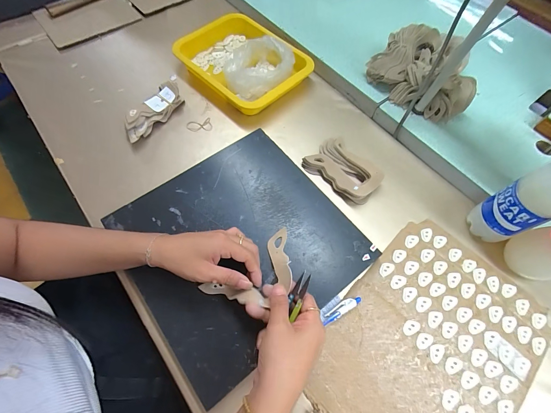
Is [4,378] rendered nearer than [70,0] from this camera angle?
Yes

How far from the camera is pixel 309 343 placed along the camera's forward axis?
0.867 ft

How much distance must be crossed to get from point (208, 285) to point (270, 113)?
34.2 centimetres

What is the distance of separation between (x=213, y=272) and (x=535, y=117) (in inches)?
25.96

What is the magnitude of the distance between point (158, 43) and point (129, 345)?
2.025 feet

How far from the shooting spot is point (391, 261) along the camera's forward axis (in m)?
0.414

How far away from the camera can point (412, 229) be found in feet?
1.446

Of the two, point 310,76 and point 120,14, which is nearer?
point 310,76

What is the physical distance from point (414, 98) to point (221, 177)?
0.379 meters

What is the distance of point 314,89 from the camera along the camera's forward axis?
564 mm

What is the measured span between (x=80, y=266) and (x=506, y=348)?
570mm

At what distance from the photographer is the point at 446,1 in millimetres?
763

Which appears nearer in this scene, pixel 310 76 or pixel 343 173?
pixel 343 173

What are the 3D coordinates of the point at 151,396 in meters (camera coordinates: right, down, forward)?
(-0.159, 0.244, 0.348)

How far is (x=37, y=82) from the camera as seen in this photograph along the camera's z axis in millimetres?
561

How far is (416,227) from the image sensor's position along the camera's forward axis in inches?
17.39

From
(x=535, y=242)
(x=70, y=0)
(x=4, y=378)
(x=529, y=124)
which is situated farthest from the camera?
(x=70, y=0)

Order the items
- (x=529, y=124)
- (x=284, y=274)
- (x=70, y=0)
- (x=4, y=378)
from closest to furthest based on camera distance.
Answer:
1. (x=4, y=378)
2. (x=284, y=274)
3. (x=529, y=124)
4. (x=70, y=0)

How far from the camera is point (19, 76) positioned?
22.36 inches

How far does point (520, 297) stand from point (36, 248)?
65.9cm

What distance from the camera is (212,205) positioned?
1.399 ft

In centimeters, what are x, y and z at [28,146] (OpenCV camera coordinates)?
(-113.6, -27.7, 124.3)

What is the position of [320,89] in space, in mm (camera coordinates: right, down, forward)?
(96, -247, 572)
